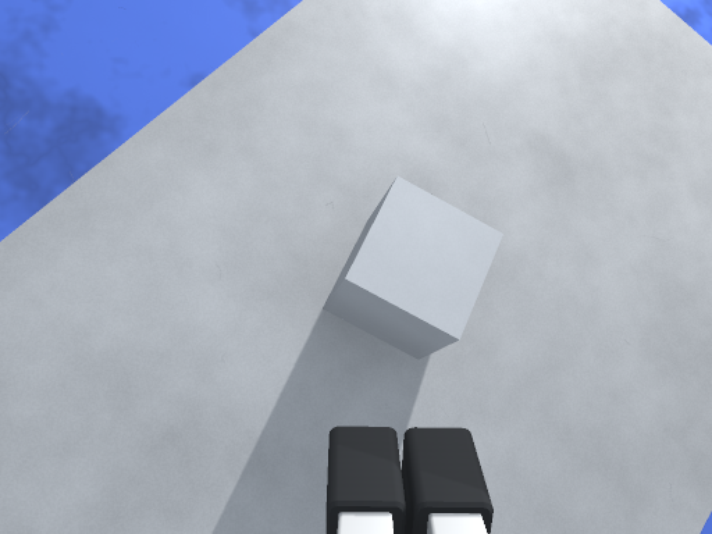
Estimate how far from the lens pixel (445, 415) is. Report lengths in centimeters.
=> 25.5 centimeters
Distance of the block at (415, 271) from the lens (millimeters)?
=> 221 millimeters
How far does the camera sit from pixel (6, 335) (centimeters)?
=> 22.7 centimeters
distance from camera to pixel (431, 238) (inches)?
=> 8.9 inches
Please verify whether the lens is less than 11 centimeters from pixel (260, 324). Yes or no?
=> no
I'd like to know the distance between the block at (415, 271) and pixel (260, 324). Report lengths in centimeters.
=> 6.8 centimeters
